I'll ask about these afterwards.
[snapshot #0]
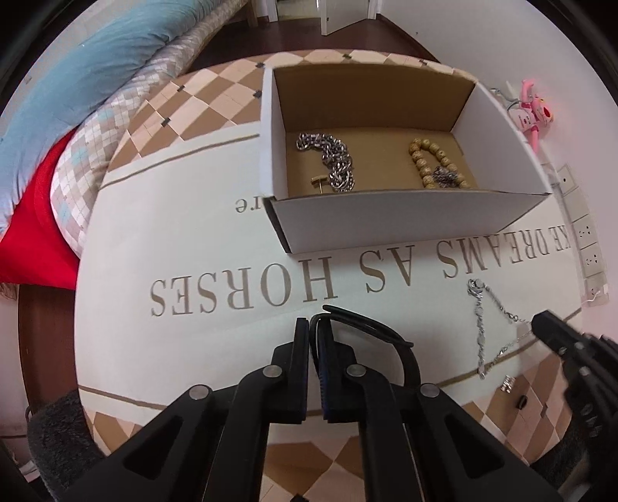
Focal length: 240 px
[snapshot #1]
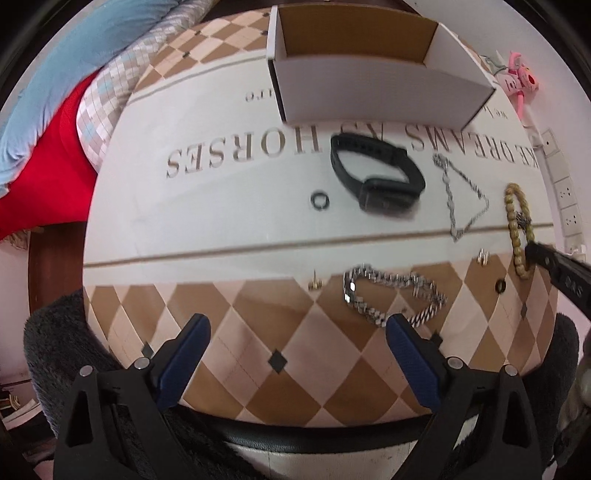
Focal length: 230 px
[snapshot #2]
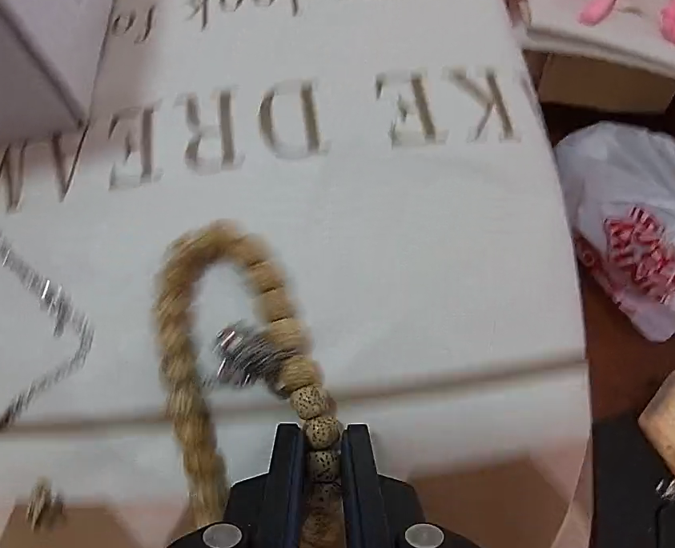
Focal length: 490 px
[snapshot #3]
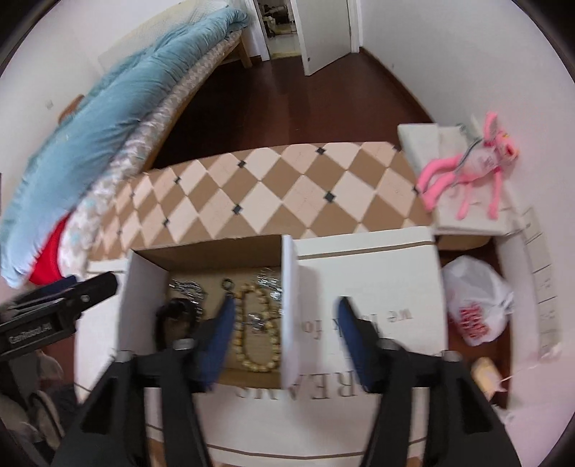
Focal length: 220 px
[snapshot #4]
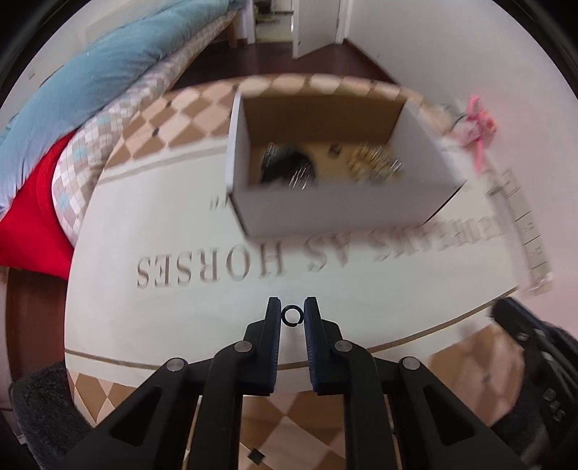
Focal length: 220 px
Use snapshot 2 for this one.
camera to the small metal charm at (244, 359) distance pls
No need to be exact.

Around 13 cm.

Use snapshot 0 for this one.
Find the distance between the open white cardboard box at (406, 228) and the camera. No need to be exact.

Maybe 13 cm.

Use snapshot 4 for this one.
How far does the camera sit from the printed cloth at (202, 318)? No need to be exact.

Maybe 16 cm.

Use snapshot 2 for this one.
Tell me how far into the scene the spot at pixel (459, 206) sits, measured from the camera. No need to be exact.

It's roughly 15 cm from the lens.

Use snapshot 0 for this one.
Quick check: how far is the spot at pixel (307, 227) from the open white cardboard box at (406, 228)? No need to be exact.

6 cm or so.

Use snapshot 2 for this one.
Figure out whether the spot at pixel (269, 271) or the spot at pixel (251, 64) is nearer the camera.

It's the spot at pixel (269, 271).

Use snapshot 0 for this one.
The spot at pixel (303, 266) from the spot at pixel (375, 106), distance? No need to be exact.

15 cm or so.

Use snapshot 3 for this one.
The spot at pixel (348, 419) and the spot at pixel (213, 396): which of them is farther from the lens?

Probably the spot at pixel (213, 396).

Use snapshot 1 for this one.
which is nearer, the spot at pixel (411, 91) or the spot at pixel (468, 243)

the spot at pixel (411, 91)

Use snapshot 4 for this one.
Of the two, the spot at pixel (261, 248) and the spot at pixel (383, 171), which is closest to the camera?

The spot at pixel (261, 248) is closest.

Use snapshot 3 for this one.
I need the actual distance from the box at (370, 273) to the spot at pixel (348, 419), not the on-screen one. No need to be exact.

16 cm

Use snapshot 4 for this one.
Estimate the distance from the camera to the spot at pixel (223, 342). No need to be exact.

Around 16 cm.

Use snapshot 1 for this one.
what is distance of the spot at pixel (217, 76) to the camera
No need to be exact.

The camera is 19 cm from the spot at pixel (217, 76).

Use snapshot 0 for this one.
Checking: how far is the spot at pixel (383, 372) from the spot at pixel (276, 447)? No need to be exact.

Roughly 9 cm in a straight line.

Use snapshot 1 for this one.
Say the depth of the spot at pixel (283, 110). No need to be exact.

The spot at pixel (283, 110) sits about 16 cm away.

